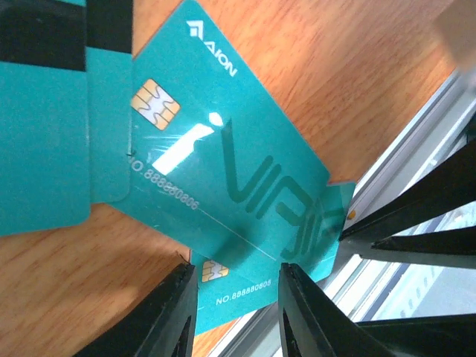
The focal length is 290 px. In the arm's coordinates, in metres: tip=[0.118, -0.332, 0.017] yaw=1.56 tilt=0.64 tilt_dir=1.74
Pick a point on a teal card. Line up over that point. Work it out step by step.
Teal card: at (227, 178)
Where the gripper would land: (223, 266)
Offset right in the image ≈ 0.002 m
Offset up in the image ≈ 0.032 m
Image right, in the arm's axes = (cos(yaw), sin(yaw)) = (cos(1.56), sin(1.56)) = (0.011, 1.000)
Image up, in the arm's axes = (-sin(yaw), cos(yaw)) = (-1.000, 0.011)
Move = offset right × image right + offset up × image up = 0.002 × (0.011, 1.000) + 0.032 × (-1.000, 0.011) = (-0.032, 0.002) m
Target = tip + move = (0.118, -0.332) + (-0.032, 0.002) = (0.086, -0.330) m
Length of the move = √((-0.032)² + 0.002²) = 0.032 m
Lined up before moving (within 0.02 m)? 0.032 ≥ 0.02, so no
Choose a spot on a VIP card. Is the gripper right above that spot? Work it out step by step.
VIP card: at (108, 18)
Where the gripper would land: (223, 266)
Offset right in the image ≈ -0.028 m
Offset up in the image ≈ 0.075 m
Image right, in the arm's axes = (cos(yaw), sin(yaw)) = (cos(1.56), sin(1.56)) = (0.011, 1.000)
Image up, in the arm's axes = (-sin(yaw), cos(yaw)) = (-1.000, 0.011)
Move = offset right × image right + offset up × image up = -0.028 × (0.011, 1.000) + 0.075 × (-1.000, 0.011) = (-0.075, -0.027) m
Target = tip + move = (0.118, -0.332) + (-0.075, -0.027) = (0.043, -0.359) m
Length of the move = √((-0.075)² + (-0.027)²) = 0.080 m
Lined up (within 0.02 m)? 0.080 ≥ 0.02, so no
